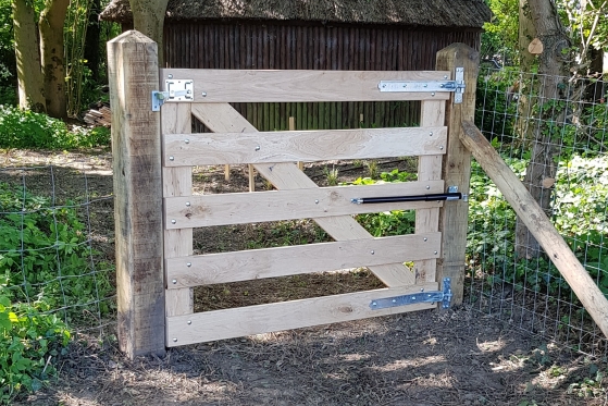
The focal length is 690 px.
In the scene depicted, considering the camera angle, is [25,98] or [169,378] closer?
[169,378]

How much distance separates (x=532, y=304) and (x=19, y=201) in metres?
4.62

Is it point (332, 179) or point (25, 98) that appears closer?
point (332, 179)

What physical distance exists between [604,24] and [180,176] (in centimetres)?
411

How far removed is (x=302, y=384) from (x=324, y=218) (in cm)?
114

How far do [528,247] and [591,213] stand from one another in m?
0.56

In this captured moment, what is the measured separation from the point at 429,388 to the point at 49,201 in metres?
4.50

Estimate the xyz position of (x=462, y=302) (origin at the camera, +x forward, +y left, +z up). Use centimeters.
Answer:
(547, -126, -79)

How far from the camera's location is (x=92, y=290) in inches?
206

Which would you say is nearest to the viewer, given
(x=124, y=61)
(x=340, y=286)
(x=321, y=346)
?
(x=124, y=61)

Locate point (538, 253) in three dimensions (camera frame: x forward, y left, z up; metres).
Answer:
(5.53, -1.89, -0.40)

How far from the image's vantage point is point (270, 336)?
486 centimetres

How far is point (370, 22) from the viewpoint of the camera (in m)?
14.7

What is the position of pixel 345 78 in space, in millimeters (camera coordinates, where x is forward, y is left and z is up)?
(4609, -276, 829)

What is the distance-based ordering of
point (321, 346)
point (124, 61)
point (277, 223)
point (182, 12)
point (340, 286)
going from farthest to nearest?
point (182, 12)
point (277, 223)
point (340, 286)
point (321, 346)
point (124, 61)

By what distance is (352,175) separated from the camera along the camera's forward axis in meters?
10.5

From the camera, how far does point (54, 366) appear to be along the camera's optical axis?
4.08 meters

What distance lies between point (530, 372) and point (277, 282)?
7.86 feet

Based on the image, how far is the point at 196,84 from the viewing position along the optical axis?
4.16 m

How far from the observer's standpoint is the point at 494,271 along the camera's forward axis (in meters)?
5.69

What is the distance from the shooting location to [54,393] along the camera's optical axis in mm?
3854

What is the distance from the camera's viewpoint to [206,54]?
14601 mm

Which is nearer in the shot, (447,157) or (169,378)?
(169,378)
